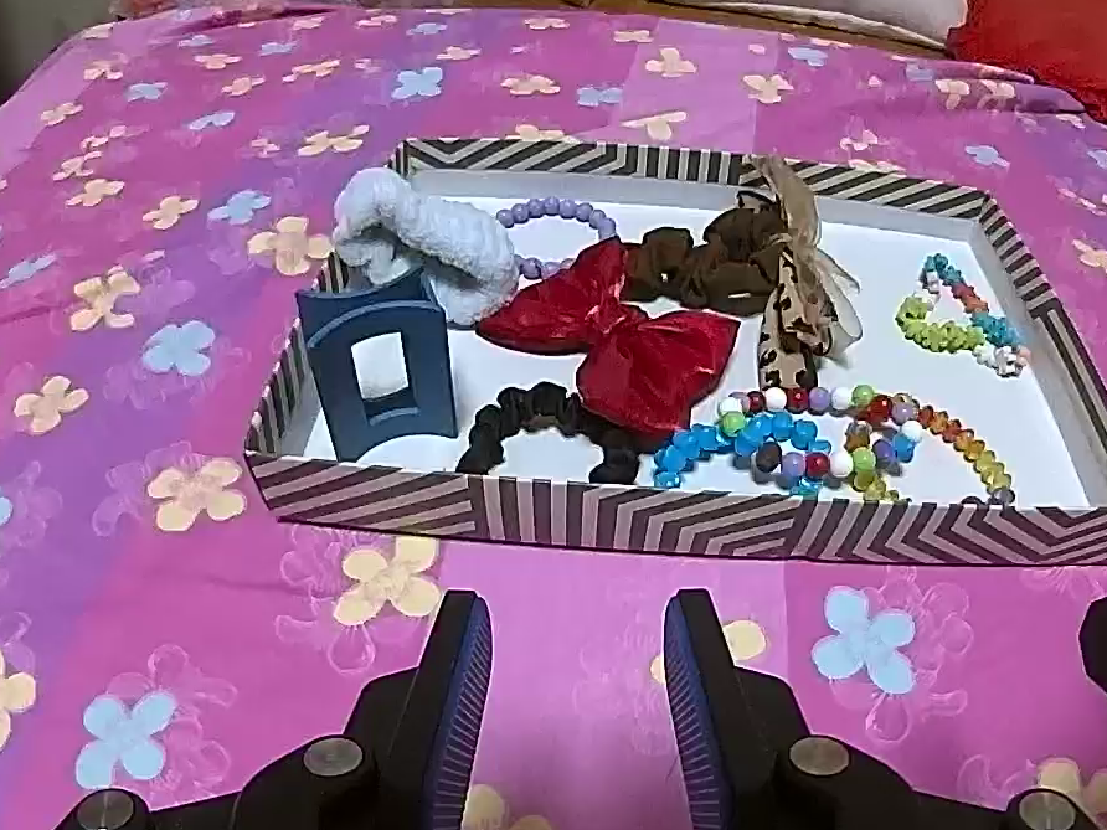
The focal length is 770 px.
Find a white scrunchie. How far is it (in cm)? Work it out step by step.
Location: (390, 230)
Edges: (337, 199), (514, 291)
Apparent size = √((514 - 337)² + (291 - 199)²) = 199 px
Real size ≈ 8.4 cm
Distance from the camera = focal length × real size / apparent size = 770 × 8.4 / 199 = 32.5 cm
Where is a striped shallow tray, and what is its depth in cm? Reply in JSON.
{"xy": [300, 486], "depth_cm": 24.1}
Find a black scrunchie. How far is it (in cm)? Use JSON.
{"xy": [520, 408], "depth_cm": 28.5}
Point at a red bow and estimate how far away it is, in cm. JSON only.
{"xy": [644, 370], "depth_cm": 29.0}
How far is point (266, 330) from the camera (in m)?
0.334
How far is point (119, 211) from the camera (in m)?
0.419
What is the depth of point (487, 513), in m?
0.241
